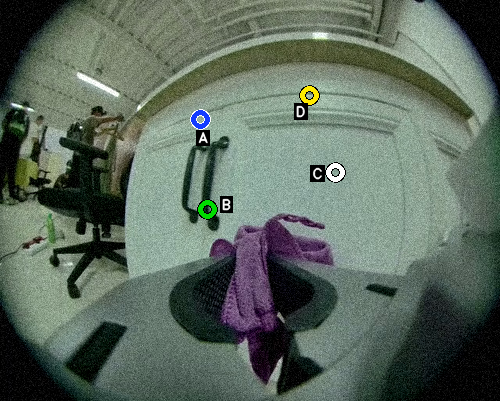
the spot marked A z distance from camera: 7.0 inches
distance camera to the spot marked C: 4.2 inches
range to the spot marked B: 5.0 inches
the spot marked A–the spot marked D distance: 7.0 inches
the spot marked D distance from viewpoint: 4.6 inches
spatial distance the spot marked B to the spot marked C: 5.7 inches
